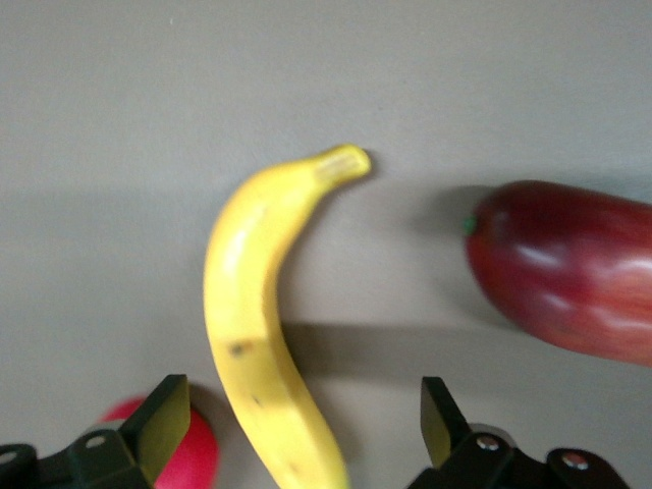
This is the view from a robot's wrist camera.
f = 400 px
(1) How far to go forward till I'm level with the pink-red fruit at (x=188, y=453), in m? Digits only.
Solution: 0.032
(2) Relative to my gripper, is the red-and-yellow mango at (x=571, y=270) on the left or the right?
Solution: right
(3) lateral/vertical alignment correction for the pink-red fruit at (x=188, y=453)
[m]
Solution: left by 0.062, down by 0.046
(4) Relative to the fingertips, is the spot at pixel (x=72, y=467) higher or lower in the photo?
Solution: lower
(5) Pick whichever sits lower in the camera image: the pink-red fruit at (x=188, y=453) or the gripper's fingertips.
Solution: the pink-red fruit at (x=188, y=453)
